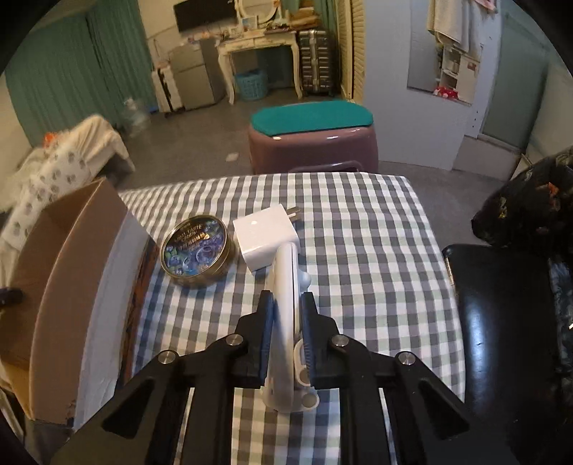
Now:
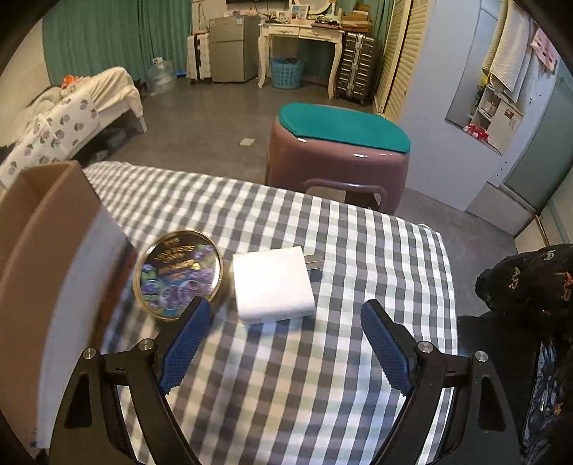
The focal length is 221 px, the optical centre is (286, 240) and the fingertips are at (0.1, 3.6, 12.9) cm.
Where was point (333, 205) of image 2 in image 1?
[305, 175]
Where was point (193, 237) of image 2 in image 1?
[201, 219]
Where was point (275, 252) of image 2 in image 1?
[262, 212]
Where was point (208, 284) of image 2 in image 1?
[217, 245]
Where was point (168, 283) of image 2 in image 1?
[187, 253]
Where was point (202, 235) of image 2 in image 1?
[208, 216]
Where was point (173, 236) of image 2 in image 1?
[186, 222]
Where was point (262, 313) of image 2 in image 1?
[260, 255]
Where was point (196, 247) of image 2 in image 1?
[205, 224]
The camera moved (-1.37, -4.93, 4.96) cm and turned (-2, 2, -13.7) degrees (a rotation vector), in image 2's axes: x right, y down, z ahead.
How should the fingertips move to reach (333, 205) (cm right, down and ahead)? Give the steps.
Same point in image 1: (305, 175)
Lens distortion: small
With the camera's turn undone = (305, 175) rotated by (2, -2, 13.7) degrees = (313, 172)
Parallax in y = 172 - 205 = -33 px
Pixels from centre = 172 - 240 = -68 px
Depth = (focal length * move down - pixels from centre * move ahead) / parallax = (221 * (-4.93) - (-68) * 4.96) / (-33) = (-1089.53 - (-337.28)) / (-33) = -752.25 / (-33) = 22.8 cm
Right of the camera ~ 5.0 cm
Down from the camera ~ -3.6 cm
Offset = (right, down, depth) - fingertips = (5.0, -3.6, 22.8) - (0.1, 3.6, 12.9) = (4.9, -7.2, 9.9) cm
Between the fingers? no
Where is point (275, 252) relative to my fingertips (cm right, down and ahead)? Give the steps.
Same point in image 1: (262, 212)
Lens distortion: small
With the camera's turn undone = (262, 212) rotated by (2, -2, 13.7) degrees = (262, 198)
Parallax in y = 198 - 252 = -54 px
Pixels from centre = 198 - 240 = -42 px
Depth = (focal length * move down - pixels from centre * move ahead) / parallax = (221 * (-4.93) - (-42) * 4.96) / (-54) = (-1089.53 - (-208.32)) / (-54) = -881.21 / (-54) = 16.3 cm
Right of the camera = (x - centre x) * depth / focal length = (275 - 286) * 16.3 / 221 = -0.8 cm
Down from the camera = (y - centre y) * depth / focal length = (252 - 240) * 16.3 / 221 = 0.9 cm
Offset = (right, down, depth) - fingertips = (-0.8, 0.9, 16.3) - (0.1, 3.6, 12.9) = (-0.9, -2.7, 3.4) cm
Between the fingers? no
